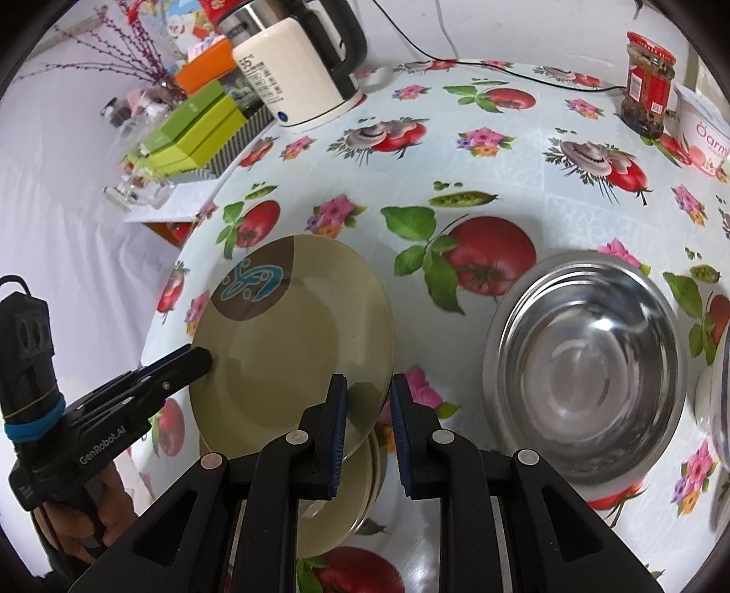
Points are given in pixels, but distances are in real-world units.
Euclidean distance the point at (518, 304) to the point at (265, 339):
14.2 cm
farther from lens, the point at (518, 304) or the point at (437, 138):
the point at (437, 138)
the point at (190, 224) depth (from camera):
85.3 cm
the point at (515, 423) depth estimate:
12.0 cm
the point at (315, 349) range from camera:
14.6 cm
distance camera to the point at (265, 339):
16.1 cm
